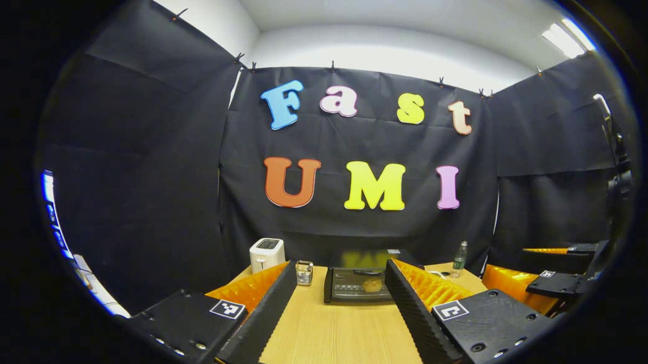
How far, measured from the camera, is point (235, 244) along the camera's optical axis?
100.1 centimetres

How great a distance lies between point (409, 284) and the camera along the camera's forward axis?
0.312ft

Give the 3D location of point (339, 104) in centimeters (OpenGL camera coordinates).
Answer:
(7.9, 51.1, -106.9)

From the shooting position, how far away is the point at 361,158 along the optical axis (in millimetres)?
1030

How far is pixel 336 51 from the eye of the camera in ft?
3.733

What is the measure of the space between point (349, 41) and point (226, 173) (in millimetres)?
1376

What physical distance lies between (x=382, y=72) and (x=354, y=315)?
1480 mm

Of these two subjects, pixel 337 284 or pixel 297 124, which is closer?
pixel 337 284

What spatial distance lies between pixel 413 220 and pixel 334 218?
0.425 meters

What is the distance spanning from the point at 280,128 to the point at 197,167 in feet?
1.701

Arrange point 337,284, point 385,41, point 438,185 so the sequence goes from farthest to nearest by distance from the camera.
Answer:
point 385,41 → point 438,185 → point 337,284

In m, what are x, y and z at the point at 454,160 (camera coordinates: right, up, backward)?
(0.761, 0.144, -0.975)

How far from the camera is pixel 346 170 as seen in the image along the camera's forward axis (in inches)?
40.37

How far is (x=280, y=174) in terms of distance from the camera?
3.402ft

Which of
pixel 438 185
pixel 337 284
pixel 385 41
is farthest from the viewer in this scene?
pixel 385 41

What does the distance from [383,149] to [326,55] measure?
0.882m

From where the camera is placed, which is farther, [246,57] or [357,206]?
[246,57]

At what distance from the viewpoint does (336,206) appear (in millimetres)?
1007

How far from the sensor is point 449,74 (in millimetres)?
1059

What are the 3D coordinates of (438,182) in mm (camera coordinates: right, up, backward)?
(641, -7, -983)

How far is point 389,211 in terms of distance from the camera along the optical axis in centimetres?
98.5

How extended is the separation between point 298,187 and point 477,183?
1.035m

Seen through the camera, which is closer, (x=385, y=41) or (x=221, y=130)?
(x=221, y=130)
